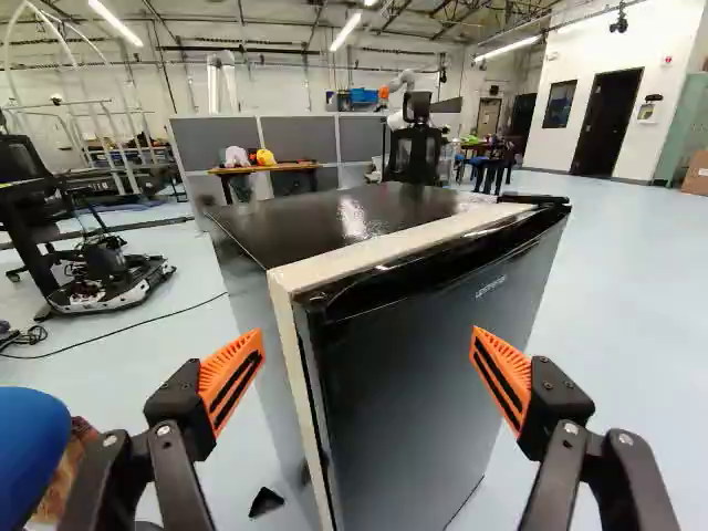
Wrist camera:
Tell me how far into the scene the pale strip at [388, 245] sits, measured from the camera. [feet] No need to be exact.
1ft
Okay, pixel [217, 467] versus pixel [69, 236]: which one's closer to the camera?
pixel [217, 467]
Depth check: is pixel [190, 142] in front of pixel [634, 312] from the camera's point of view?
no
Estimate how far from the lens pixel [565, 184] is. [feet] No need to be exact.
17ft
